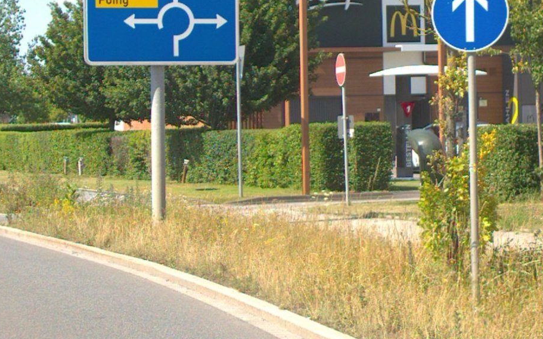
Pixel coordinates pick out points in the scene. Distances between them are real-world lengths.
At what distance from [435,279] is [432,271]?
26cm

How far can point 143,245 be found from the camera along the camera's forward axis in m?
26.8

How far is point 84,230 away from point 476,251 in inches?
558

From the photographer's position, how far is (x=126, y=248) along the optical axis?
26986 mm

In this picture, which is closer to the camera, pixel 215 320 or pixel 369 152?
pixel 215 320

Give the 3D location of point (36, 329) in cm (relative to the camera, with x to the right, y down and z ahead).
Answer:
(-191, 129, 1652)

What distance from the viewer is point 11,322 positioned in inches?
678

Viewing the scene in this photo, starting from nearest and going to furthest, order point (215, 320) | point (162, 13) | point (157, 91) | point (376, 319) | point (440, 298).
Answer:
point (440, 298), point (376, 319), point (215, 320), point (162, 13), point (157, 91)

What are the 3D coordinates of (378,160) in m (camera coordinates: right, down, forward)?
(2.38, -0.19, 45.77)

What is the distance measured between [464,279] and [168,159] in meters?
42.7

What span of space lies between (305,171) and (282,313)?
31.2 metres

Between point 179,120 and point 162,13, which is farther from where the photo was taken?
point 179,120

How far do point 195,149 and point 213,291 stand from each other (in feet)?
114

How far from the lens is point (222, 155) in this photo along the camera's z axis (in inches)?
2098

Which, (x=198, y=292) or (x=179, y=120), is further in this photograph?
(x=179, y=120)

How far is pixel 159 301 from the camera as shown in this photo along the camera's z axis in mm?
19424

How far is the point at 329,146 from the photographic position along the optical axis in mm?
46216

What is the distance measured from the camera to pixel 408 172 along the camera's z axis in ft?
151

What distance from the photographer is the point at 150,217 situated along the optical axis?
29772 millimetres

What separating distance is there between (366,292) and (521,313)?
12.8 ft

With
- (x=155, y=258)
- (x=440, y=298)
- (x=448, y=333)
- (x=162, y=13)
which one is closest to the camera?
(x=448, y=333)

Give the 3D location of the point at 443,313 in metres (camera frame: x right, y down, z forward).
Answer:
(1.17, 0.96, 13.88)

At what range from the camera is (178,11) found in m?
32.5
